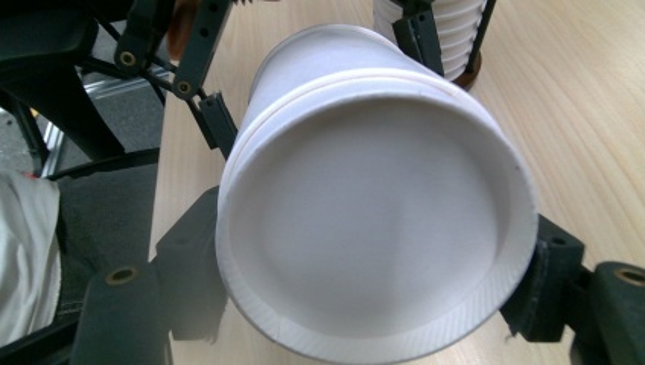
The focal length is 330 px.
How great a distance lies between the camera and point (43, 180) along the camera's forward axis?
0.383m

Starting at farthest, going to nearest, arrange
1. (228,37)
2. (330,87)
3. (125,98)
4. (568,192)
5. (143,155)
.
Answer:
1. (125,98)
2. (143,155)
3. (228,37)
4. (568,192)
5. (330,87)

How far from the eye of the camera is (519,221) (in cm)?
7.1

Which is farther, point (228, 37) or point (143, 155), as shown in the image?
point (143, 155)

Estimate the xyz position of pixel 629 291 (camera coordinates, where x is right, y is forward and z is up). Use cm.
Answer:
(5.7, 6.1, -2.0)

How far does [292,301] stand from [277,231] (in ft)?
0.061

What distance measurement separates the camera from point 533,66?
303 millimetres

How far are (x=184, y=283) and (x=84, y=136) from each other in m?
0.565

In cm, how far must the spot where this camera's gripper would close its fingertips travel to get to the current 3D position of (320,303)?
4.2

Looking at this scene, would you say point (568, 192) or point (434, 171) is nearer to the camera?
point (434, 171)

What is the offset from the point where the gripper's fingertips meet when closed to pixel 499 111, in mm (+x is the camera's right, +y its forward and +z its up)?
(145, 173, 67)

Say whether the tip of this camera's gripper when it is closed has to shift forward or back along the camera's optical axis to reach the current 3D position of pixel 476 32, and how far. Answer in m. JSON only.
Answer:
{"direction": "forward", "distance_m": 0.145}

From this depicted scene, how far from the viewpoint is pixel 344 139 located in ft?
0.211

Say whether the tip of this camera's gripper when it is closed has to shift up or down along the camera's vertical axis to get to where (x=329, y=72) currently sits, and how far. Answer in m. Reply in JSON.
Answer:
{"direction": "up", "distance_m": 0.028}

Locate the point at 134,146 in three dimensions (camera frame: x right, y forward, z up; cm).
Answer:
(-68.9, 121.0, 13.0)

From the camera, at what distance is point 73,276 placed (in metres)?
0.339

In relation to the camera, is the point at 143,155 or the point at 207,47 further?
the point at 143,155

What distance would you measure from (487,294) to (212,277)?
0.063 m

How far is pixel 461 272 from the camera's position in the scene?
0.252ft

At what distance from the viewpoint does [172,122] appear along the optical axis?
0.337 m

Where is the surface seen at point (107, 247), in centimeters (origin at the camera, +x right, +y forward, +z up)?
(-23.0, 35.1, -7.0)

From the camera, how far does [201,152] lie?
312 mm

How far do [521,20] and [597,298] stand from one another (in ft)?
1.181

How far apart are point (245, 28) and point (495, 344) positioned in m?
0.401

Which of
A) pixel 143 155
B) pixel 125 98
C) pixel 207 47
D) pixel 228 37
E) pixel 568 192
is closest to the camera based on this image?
pixel 207 47

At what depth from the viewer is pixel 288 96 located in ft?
0.214

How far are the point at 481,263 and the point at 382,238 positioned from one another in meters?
0.025
